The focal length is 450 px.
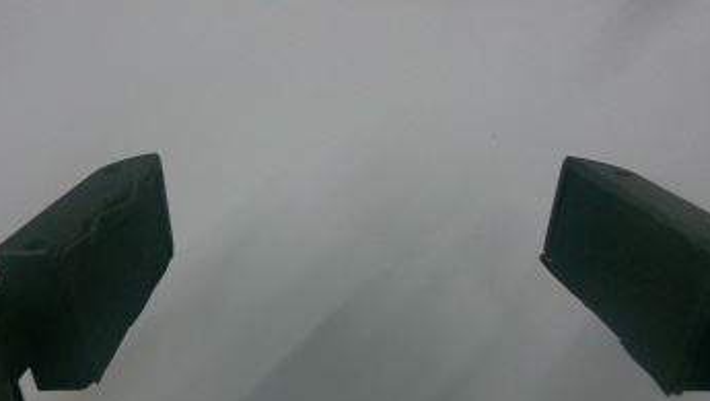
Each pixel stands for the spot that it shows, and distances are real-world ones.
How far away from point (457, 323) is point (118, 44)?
202 mm

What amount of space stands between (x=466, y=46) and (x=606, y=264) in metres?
0.134

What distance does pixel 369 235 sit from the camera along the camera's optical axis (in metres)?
0.142

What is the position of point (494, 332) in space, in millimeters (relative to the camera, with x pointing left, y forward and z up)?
(-38, 123, -36)

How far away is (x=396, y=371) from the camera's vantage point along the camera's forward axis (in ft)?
0.389

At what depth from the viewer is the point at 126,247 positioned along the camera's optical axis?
0.249ft

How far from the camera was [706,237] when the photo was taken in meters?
0.067

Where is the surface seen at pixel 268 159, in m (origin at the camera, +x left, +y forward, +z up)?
(0.032, 0.163, 0.015)

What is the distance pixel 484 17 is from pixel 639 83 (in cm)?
6.8

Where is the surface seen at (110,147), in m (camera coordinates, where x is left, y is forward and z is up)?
(0.098, 0.172, 0.021)

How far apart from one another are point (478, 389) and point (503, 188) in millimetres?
65

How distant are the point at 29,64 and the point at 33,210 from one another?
0.317 feet

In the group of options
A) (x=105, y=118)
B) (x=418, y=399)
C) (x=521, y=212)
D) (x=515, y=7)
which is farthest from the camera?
(x=515, y=7)

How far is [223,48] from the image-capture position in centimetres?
20.3

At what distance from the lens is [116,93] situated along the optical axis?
0.191 m

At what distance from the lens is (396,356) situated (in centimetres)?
12.1

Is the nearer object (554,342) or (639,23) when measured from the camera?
(554,342)

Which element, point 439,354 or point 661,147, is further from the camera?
point 661,147

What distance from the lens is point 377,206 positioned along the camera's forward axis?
0.488 ft

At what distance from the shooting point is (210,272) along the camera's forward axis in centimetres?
13.8

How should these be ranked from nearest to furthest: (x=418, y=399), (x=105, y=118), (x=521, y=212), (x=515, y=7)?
(x=418, y=399)
(x=521, y=212)
(x=105, y=118)
(x=515, y=7)

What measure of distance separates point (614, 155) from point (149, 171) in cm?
14.5

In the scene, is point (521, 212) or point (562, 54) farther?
point (562, 54)
